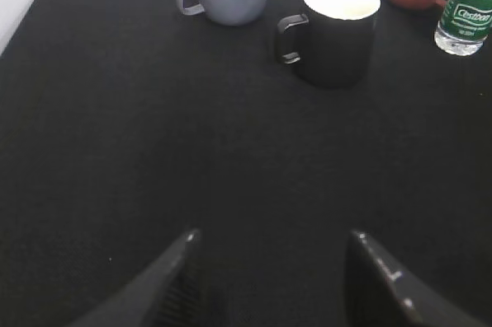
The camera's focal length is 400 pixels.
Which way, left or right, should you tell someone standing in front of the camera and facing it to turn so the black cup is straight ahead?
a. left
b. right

a. left

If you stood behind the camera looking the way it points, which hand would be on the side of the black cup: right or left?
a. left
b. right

b. right

